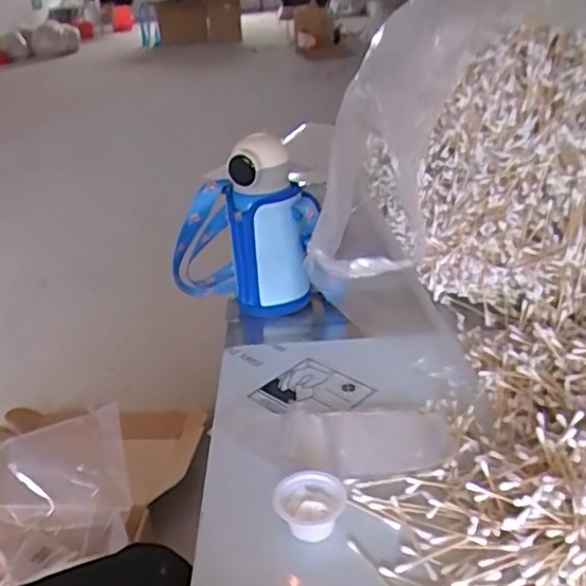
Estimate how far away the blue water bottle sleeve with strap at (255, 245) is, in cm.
80.4
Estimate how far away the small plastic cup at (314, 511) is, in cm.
49.3
